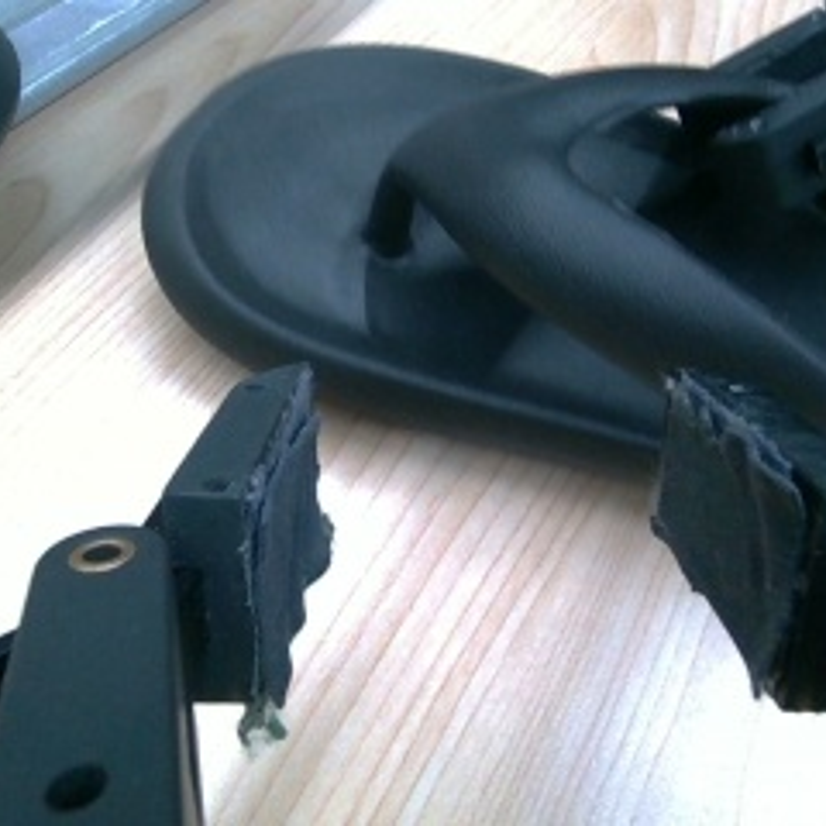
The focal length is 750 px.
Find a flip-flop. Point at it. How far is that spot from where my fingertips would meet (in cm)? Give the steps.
Where the fingertips would meet: pixel (483, 426), depth ~ 11.2 cm
Flip-flop: pixel (373, 218), depth ~ 18.1 cm
Forward = object depth - fingertip depth = 18.1 - 11.2 = 6.9 cm
Right of the fingertips ~ -2.0 cm
Down from the fingertips ~ -4.9 cm
Straight-line distance = sqrt(forward**2 + right**2 + down**2) = sqrt(6.9**2 + (-2.0)**2 + (-4.9)**2) = 8.7 cm
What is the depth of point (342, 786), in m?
0.15
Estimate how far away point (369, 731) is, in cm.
15.8
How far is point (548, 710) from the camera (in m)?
0.17
